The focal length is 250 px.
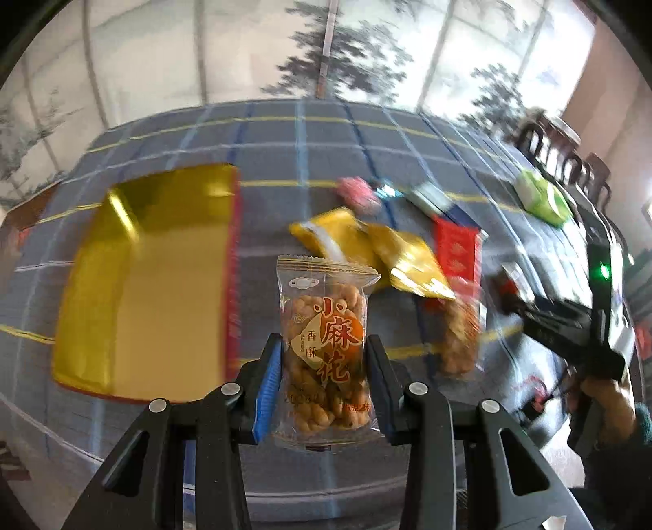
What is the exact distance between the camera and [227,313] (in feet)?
0.520

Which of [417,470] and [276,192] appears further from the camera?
[276,192]

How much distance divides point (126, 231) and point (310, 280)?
0.883 ft

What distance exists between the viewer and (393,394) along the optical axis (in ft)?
0.247

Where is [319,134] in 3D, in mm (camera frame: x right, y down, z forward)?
(-10, -247, 385)

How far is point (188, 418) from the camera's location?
0.065m

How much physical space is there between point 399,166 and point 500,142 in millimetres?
574

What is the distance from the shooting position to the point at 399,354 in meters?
0.204

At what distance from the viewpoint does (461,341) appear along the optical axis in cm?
19.4

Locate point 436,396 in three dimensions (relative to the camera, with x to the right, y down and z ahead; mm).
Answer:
(37, 39, 70)

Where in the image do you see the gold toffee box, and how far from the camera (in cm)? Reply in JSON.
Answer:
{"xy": [151, 281], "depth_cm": 21.0}

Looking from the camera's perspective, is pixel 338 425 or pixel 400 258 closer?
pixel 338 425

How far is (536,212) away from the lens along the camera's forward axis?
14.13 inches

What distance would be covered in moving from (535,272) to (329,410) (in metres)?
0.369

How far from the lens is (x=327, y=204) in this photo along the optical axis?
290 millimetres

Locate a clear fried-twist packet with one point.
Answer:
(324, 351)

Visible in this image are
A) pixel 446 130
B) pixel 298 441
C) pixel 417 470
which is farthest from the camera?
pixel 446 130

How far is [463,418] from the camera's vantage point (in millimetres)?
64
